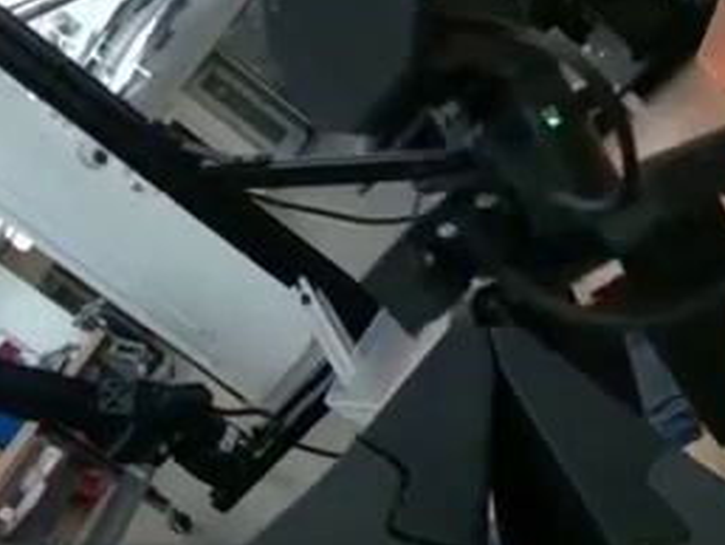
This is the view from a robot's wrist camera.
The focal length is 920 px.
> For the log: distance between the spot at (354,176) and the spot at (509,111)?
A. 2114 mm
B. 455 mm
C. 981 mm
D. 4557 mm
B
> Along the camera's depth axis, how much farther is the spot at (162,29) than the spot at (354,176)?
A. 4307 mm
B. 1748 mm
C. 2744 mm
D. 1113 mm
A
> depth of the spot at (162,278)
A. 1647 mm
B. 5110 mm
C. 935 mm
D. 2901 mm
B
